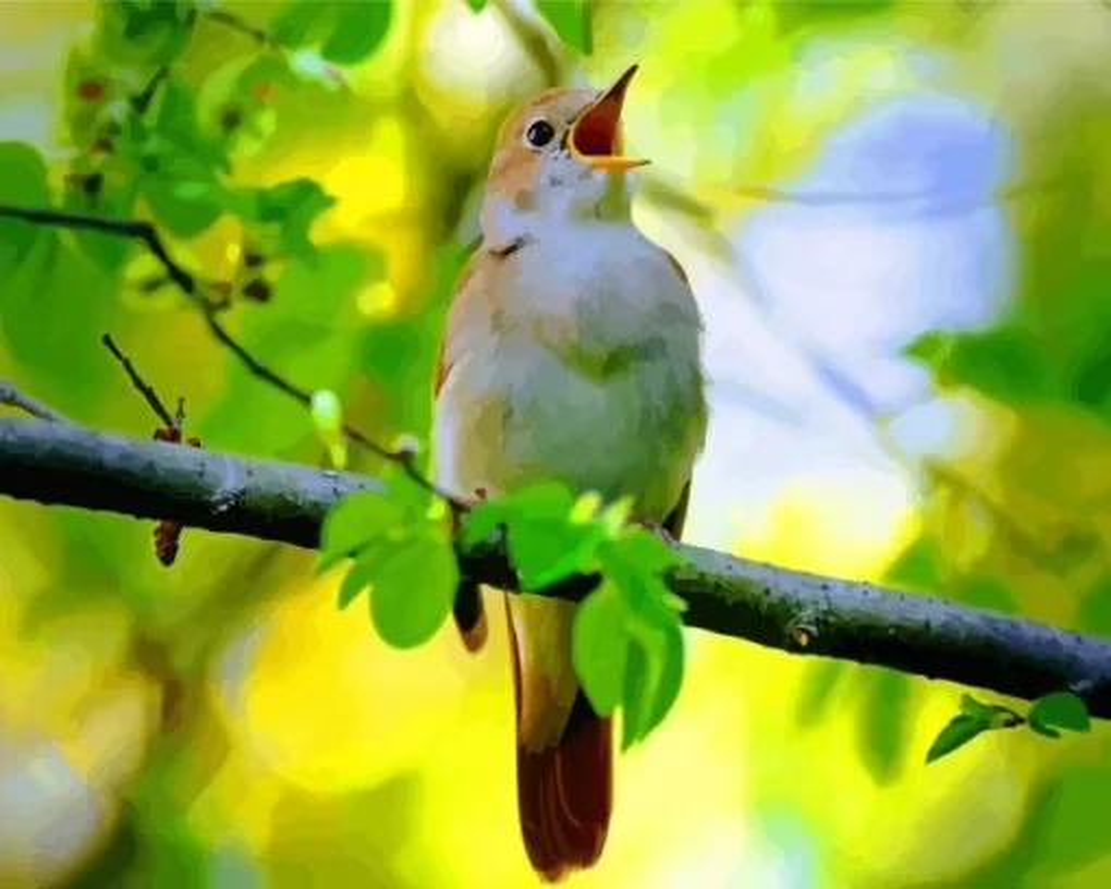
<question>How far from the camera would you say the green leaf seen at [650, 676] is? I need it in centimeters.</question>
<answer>The depth is 45.0 cm.</answer>
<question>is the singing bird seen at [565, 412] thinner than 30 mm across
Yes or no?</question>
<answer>No</answer>
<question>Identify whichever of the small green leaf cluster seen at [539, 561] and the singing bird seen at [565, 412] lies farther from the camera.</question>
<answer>It would be the singing bird.</answer>
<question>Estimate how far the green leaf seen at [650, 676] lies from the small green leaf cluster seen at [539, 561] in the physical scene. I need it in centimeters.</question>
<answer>They're about 4.1 cm apart.</answer>
